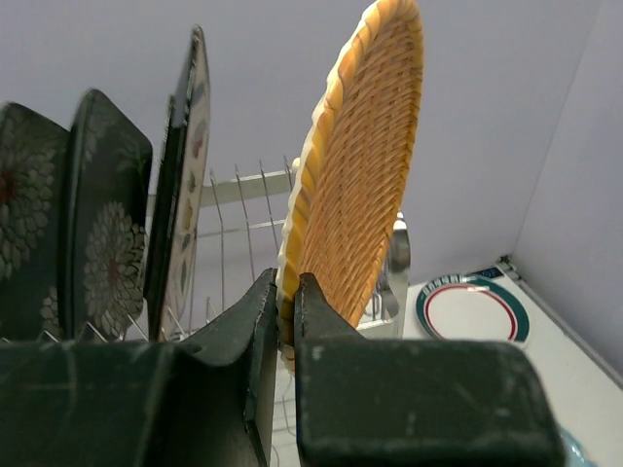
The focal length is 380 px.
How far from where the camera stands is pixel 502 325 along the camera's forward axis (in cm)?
68.7

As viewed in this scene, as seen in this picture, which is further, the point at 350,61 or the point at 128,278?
the point at 128,278

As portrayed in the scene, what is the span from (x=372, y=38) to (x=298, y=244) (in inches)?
2.83

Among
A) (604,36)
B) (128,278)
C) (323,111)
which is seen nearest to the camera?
(323,111)

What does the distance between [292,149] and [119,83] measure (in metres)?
0.240

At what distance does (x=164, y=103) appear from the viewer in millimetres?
488

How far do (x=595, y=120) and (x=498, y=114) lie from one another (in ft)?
0.471

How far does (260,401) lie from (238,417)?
19 millimetres

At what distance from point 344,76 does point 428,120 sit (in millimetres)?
532

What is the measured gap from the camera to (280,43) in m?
0.478

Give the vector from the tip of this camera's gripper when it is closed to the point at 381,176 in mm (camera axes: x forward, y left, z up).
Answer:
(80, -51, 53)

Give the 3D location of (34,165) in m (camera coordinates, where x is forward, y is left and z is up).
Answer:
(0.289, 0.206, 0.054)

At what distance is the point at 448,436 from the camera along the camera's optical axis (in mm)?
29

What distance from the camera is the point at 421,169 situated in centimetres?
64.8

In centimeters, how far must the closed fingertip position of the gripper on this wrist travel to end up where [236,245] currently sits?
52.1

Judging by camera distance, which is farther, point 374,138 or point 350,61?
point 374,138

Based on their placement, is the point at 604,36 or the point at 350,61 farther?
the point at 604,36

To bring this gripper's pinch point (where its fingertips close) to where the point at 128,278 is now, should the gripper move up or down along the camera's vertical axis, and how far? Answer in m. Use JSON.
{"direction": "down", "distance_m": 0.025}

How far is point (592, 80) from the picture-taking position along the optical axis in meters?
0.587

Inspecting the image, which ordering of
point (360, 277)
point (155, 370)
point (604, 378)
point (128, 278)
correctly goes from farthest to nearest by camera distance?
point (604, 378), point (128, 278), point (360, 277), point (155, 370)

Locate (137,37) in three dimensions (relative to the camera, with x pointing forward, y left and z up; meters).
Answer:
(0.437, 0.192, 0.231)

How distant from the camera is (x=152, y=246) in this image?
0.236m

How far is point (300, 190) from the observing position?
11.0 cm

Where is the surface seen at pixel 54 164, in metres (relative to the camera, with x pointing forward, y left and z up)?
(0.306, 0.202, 0.059)

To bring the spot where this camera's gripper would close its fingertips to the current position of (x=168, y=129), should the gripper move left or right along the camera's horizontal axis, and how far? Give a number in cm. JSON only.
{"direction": "left", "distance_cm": 7.9}

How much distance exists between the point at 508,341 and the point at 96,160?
0.674 metres

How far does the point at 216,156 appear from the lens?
54.4cm
